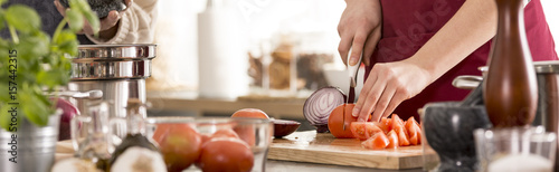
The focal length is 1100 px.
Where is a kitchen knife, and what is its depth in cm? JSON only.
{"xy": [352, 82], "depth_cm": 222.5}
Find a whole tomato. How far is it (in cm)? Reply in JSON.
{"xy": [250, 113], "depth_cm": 213.3}
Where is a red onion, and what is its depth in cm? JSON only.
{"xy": [322, 106], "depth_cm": 236.2}
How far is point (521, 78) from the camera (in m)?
1.478
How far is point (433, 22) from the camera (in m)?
2.416
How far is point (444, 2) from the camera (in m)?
2.395
